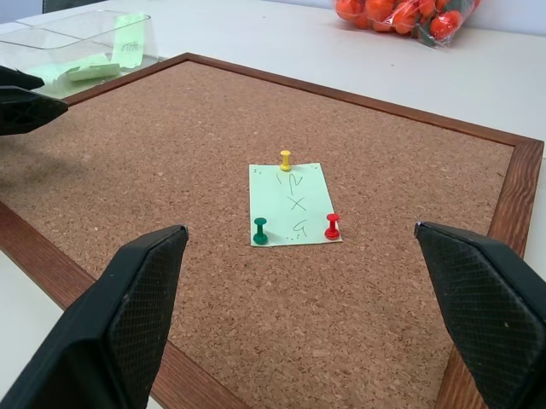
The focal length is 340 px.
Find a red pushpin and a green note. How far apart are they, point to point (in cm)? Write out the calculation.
Red pushpin: at (333, 227), depth ≈ 18.5 cm
Green note: at (293, 205), depth ≈ 20.6 cm
Difference across the image ≈ 2.3 cm
Depth difference = 20.6 − 18.5 = 2.1 cm
Distance = √(difference across the image² + depth difference²) = √(2.3² + 2.1²) = 3.1 cm
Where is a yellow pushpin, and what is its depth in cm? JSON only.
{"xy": [284, 160], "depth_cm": 23.1}
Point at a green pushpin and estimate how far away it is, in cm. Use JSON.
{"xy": [259, 234], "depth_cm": 18.3}
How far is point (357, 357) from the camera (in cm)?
13.6
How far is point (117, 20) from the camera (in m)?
0.465
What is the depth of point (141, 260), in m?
0.073
